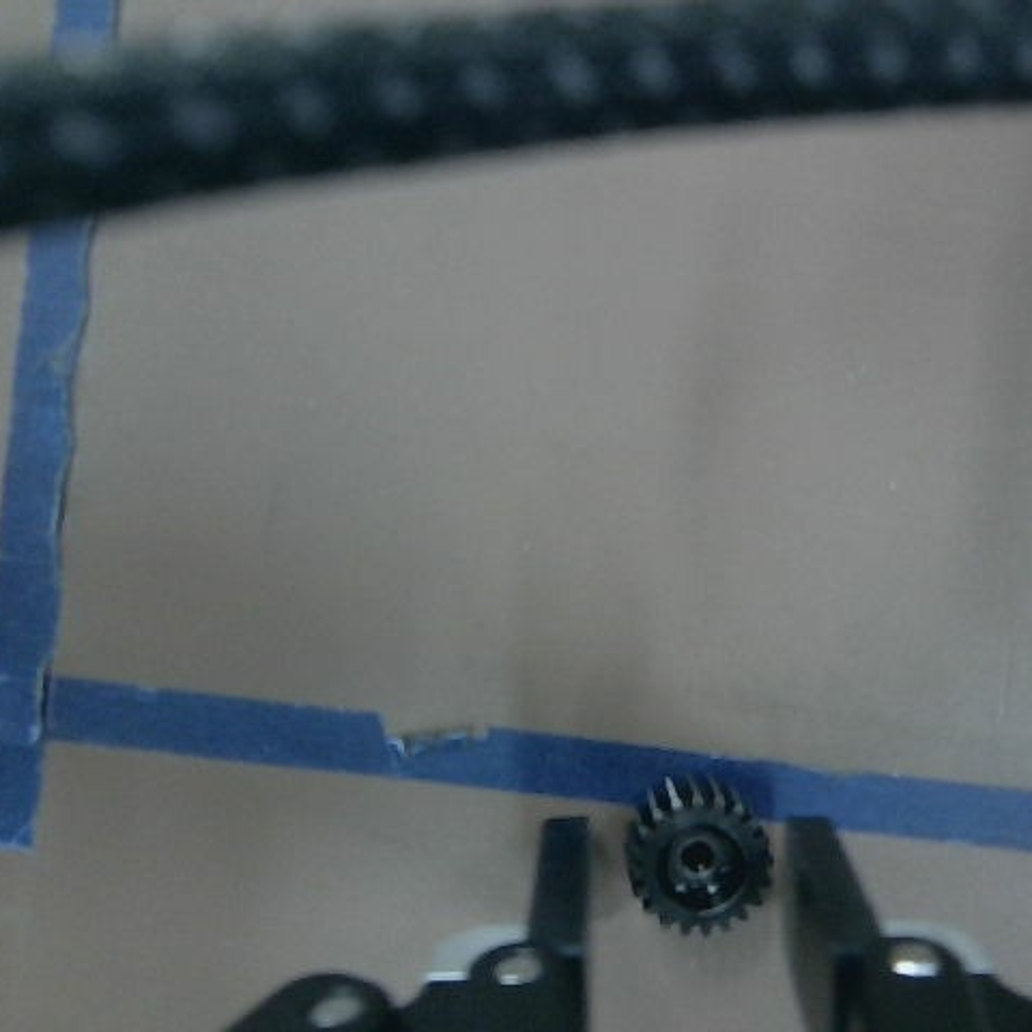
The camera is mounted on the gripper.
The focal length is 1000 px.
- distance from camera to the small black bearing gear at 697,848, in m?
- 0.154 m
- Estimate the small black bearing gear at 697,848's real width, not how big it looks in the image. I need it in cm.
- 2.2 cm
